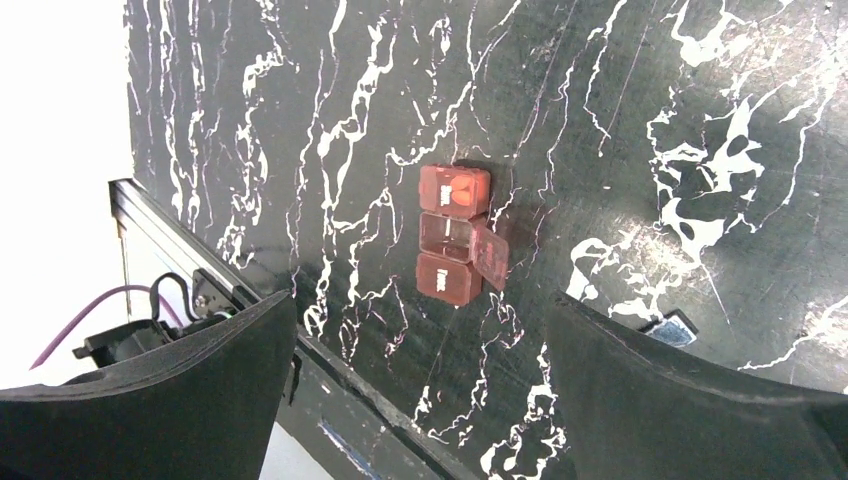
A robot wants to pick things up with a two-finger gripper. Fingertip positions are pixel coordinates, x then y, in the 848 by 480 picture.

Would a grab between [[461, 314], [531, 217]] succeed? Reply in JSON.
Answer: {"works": true}

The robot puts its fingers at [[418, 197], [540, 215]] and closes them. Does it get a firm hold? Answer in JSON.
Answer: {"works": true}

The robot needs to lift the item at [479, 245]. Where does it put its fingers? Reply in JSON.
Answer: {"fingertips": [[417, 222], [540, 248]]}

